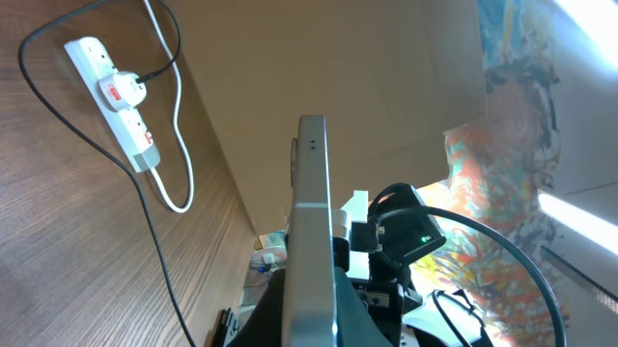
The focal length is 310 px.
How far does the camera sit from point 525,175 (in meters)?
2.586

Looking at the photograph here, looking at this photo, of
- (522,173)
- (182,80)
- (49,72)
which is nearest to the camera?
(49,72)

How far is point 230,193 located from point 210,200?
0.151 metres

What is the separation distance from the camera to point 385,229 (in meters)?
0.282

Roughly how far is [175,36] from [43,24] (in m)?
0.453

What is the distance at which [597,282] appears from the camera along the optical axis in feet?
7.793

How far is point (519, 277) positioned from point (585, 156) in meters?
1.263

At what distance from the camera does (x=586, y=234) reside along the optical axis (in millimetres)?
2086

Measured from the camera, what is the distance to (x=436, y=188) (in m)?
2.596

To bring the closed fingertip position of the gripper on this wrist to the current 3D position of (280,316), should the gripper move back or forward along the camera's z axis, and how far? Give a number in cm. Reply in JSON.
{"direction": "back", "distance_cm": 3.0}

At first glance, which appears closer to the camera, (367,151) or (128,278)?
(128,278)

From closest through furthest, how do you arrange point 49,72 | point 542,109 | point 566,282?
1. point 49,72
2. point 542,109
3. point 566,282

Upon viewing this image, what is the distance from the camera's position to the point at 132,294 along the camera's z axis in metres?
0.417

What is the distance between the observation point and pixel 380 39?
2.730ft

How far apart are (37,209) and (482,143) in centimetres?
271.9

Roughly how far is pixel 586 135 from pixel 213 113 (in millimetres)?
2799

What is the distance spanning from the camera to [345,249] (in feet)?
0.658

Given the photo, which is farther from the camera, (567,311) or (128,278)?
(567,311)

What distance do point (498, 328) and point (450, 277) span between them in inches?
35.73

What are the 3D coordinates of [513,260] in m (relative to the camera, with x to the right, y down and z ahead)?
(1.900, 0.808, 2.897)

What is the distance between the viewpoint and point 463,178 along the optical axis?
8.397 feet

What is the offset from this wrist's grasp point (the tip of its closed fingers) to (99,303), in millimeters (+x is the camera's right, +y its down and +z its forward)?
(-245, 117, 267)

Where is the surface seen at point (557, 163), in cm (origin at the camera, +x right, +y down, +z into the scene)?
(205.1, -9.1, 256.4)

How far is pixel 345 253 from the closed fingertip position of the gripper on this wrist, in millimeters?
114

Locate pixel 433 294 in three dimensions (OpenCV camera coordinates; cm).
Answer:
(15.6, 15.2, 39.4)

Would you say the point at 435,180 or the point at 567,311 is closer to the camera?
the point at 435,180

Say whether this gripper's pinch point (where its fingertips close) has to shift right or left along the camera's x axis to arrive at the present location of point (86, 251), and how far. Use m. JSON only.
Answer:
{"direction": "left", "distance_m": 0.262}
